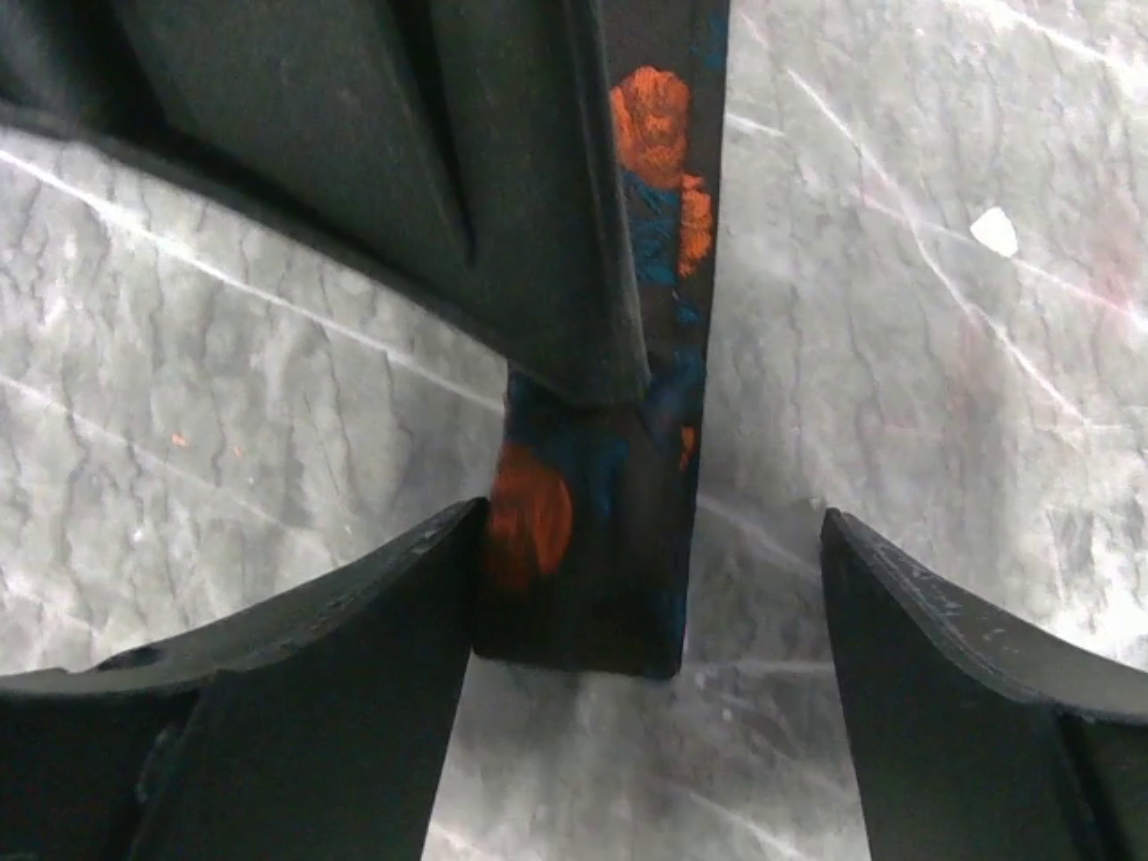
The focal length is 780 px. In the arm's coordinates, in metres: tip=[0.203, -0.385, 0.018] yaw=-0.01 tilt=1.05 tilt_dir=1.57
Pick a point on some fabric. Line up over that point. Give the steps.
Fabric: at (594, 488)
Where the gripper would land: (653, 526)
Offset right in the picture: about -0.009 m
Offset up in the picture: about 0.006 m
Picture right, in the arm's axes = (cos(yaw), sin(yaw)) = (cos(-0.01), sin(-0.01)) = (1.000, -0.010)
Picture up, in the arm's axes = (-sin(yaw), cos(yaw)) = (0.010, 1.000)
Move = offset right * picture right + offset up * picture up = -0.009 * (1.000, -0.010) + 0.006 * (0.010, 1.000) = (-0.009, 0.006) m
Goal = tip + move = (0.203, -0.385) + (-0.009, 0.006) = (0.194, -0.379) m
Length of the move = sqrt((-0.009)^2 + 0.006^2) = 0.011 m
Lined up before moving (within 0.02 m)? 0.011 < 0.02, so yes
